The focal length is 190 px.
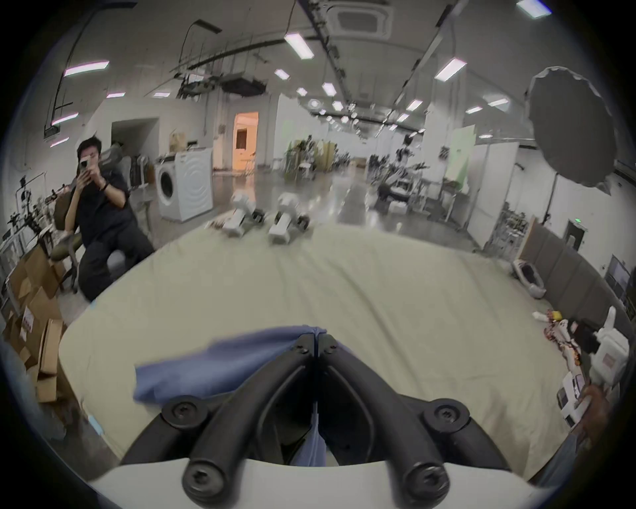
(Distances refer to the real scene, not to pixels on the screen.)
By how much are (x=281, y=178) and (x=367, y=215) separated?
129.80 inches

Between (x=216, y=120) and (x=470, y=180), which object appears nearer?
(x=470, y=180)

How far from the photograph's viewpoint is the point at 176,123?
4102mm

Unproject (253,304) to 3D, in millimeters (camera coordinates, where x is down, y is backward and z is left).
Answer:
(127, -463, 168)

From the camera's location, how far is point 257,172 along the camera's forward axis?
5.96 m

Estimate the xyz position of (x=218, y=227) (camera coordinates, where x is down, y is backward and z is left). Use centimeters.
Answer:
(-13.6, -84.1, 49.2)

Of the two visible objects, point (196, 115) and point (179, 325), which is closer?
point (179, 325)

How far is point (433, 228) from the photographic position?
2896 millimetres

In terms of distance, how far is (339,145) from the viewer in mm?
6236

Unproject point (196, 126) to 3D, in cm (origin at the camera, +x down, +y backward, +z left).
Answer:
(-474.6, -489.8, 444.7)

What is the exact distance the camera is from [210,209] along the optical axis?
2.33 metres

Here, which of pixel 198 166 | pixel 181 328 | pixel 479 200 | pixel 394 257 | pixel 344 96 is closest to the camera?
pixel 181 328

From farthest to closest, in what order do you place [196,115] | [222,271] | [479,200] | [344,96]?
[344,96]
[196,115]
[479,200]
[222,271]

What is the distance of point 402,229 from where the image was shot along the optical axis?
2634mm

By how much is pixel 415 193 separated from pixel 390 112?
13.521ft

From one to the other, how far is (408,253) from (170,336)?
931 mm

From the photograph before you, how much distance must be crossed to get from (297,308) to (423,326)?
34.8cm

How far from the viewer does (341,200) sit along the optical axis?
3.66m

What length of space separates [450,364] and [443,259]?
620 millimetres

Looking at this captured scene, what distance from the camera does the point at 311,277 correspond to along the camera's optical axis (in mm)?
587

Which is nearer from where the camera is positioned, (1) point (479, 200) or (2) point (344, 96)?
(1) point (479, 200)

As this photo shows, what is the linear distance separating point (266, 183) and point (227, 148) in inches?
141.44

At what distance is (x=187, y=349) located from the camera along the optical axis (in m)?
0.31
